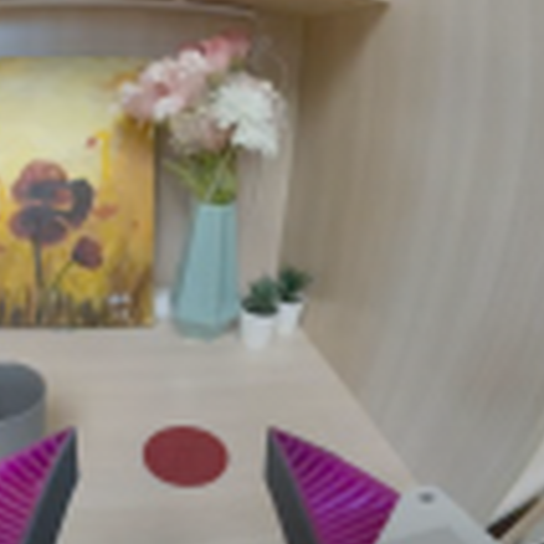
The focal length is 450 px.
(1) Depth reading at the red coaster at pixel (187,454)?
Solution: approx. 438 mm
(2) Camera distance of the spot at (192,74)?
Solution: approx. 463 mm
(3) What distance separates the spot at (413,115) from the camera?
Solution: approx. 457 mm
(4) What's the as-the-crow-flies distance from the spot at (413,115) to the red coaster at pixel (187,454)?
Solution: approx. 433 mm
(5) From this vantage point, how far off is the spot at (197,202)?
Solution: approx. 594 mm
(6) What's the distance from my viewpoint to the spot at (433,48)?
Solution: approx. 406 mm
